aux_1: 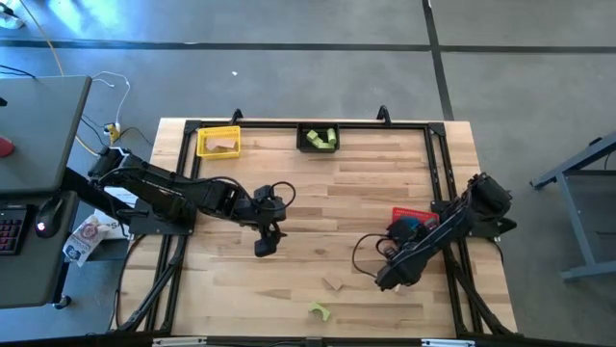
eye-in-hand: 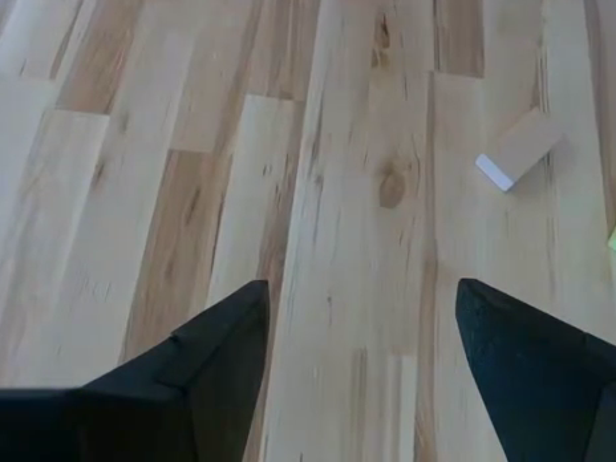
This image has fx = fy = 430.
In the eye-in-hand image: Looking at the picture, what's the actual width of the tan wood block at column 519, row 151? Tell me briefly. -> About 1.2 inches.
